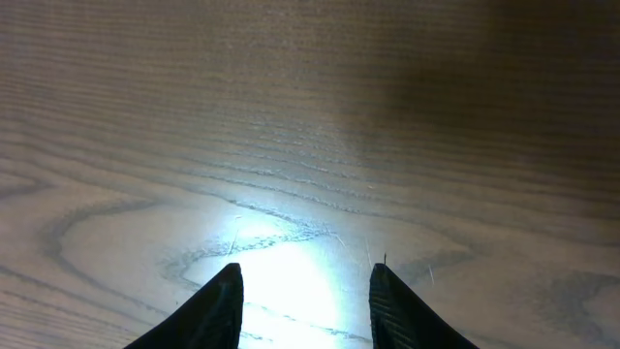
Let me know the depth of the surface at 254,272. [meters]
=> 0.199 meters
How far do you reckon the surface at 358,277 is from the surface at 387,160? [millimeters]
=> 73 millimeters
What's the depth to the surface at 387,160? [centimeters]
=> 18.0 centimeters
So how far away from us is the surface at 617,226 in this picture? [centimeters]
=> 16.6 centimeters
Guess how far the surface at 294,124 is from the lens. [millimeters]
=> 185 millimeters
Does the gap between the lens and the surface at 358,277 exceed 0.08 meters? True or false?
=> True
